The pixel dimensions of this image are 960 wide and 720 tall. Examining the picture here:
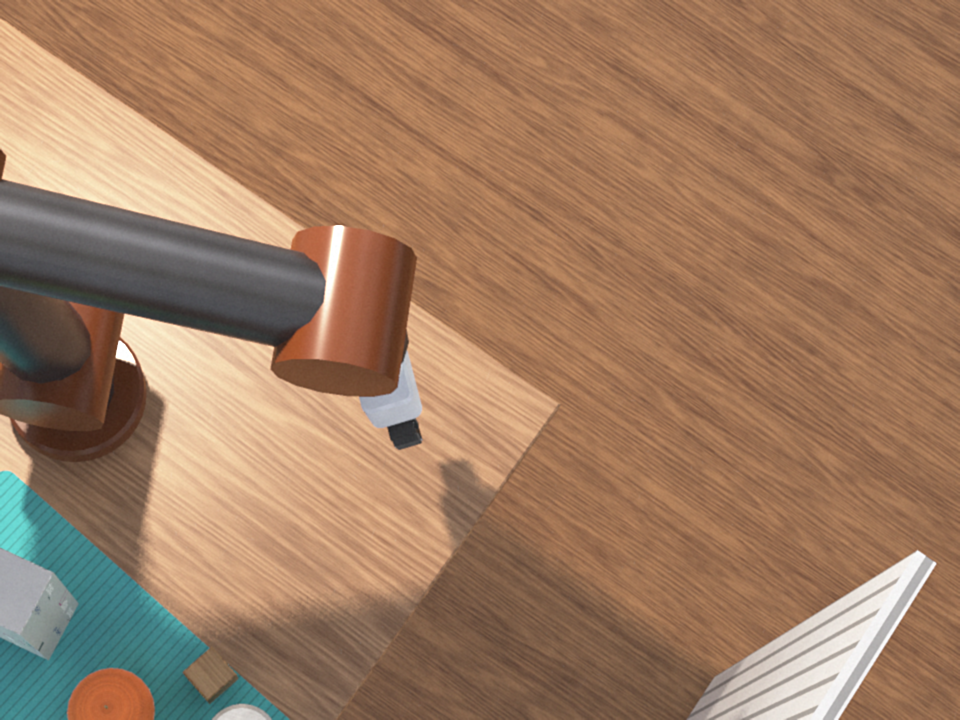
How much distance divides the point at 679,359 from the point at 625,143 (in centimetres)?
33.4

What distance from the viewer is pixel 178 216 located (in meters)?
2.012

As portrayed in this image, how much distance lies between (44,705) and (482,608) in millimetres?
891

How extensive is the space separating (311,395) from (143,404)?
16.7 centimetres

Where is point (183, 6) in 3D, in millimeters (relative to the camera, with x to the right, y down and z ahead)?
(-435, -518, 2863)

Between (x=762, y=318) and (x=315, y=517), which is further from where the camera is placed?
(x=762, y=318)

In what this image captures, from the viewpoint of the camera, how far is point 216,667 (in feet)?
6.078

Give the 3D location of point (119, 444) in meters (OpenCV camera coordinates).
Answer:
(-0.356, 0.084, 1.931)

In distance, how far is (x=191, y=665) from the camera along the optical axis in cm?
185.2

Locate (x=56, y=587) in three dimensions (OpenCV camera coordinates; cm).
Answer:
(-38.2, 20.5, 176.4)

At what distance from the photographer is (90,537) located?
1915 mm

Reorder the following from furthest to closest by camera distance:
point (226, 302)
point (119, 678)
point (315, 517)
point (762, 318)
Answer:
point (762, 318) → point (315, 517) → point (119, 678) → point (226, 302)

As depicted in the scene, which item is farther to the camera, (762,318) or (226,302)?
(762,318)

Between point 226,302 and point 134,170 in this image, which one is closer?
point 226,302

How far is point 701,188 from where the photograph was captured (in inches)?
111.97

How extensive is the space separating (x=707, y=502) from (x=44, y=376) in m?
1.217

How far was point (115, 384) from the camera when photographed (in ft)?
6.308

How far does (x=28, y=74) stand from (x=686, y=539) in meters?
1.142

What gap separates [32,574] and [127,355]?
0.289 meters

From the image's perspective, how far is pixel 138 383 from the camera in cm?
192.5

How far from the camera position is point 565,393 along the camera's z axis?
2744 mm

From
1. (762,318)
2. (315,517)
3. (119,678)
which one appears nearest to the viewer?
(119,678)

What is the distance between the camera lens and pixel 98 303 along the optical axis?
1510 millimetres
